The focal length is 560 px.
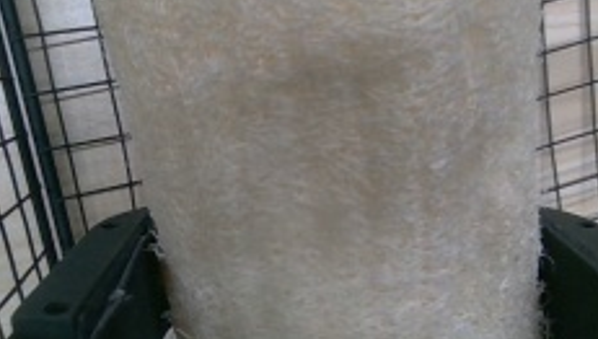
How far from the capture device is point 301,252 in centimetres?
6.2

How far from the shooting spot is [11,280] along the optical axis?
0.469ft

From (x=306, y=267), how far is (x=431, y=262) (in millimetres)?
14

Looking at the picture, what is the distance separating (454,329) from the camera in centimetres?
6.7

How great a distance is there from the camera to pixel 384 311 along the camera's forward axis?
0.064 m

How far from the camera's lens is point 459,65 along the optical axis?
58 millimetres

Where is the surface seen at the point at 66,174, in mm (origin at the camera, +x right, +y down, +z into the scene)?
(-59, 1, 141)

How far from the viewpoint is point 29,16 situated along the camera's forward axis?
134 mm

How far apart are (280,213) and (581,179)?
14.0 cm

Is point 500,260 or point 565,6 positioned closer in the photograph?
point 500,260

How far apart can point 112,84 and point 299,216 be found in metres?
0.096

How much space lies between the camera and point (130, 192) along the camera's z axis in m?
0.145

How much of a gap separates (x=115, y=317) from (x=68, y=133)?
0.266ft

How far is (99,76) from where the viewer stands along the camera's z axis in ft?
0.458

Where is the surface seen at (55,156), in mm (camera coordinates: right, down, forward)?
(-61, -3, 139)

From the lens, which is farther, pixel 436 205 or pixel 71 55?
pixel 71 55

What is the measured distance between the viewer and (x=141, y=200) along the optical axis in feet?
0.480

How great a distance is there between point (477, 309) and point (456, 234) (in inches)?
0.46

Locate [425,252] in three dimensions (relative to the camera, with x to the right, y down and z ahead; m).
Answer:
(0.014, 0.009, 0.062)

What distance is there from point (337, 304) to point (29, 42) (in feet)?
0.358

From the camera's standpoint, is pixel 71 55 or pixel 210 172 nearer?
pixel 210 172
